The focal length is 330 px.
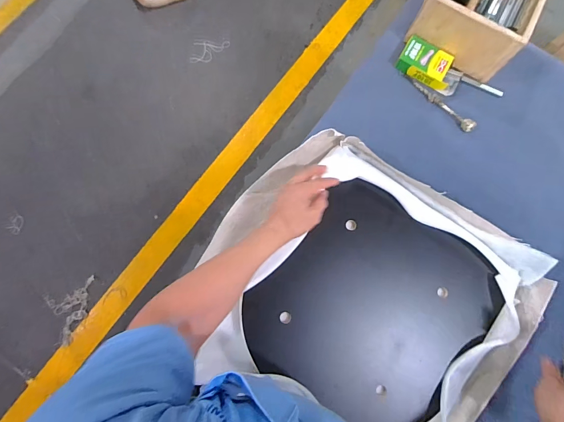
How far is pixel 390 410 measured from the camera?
59.1 centimetres

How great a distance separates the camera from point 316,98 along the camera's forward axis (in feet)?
5.465

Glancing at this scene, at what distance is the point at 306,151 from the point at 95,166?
121.4 cm

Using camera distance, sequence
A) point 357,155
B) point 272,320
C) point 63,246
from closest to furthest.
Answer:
point 272,320 < point 357,155 < point 63,246

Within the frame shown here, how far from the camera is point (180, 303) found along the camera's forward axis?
0.432 meters

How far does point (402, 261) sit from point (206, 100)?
1293 millimetres

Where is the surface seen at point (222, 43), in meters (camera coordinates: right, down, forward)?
(-0.295, -0.824, 1.675)

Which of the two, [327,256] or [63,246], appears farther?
[63,246]

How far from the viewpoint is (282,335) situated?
2.095 feet

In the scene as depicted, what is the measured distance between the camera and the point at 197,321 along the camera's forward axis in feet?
1.459

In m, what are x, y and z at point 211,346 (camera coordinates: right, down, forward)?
(-0.134, 0.258, 0.625)

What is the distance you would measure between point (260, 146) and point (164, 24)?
767 millimetres

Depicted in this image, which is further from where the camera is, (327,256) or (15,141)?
(15,141)

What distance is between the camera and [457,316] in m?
0.640

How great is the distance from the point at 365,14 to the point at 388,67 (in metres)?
1.160

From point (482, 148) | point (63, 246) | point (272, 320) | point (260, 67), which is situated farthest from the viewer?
point (260, 67)

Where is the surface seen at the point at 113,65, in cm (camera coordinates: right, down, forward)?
(-78.3, -67.5, 157.1)

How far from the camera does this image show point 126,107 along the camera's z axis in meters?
1.558

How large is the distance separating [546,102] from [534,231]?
30.0cm

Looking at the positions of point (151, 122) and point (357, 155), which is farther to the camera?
point (151, 122)

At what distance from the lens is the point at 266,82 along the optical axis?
1.673 m

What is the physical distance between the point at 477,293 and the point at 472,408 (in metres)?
0.220

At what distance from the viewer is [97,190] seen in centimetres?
150.1
